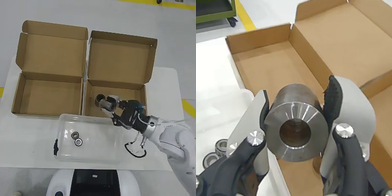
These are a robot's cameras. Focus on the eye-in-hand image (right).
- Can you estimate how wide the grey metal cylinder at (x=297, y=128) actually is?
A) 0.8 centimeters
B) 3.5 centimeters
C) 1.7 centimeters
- B)
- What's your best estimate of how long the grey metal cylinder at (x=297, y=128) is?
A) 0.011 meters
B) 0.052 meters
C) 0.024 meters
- B)
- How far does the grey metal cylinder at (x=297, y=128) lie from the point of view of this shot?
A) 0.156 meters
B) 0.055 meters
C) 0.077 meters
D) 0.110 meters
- D)
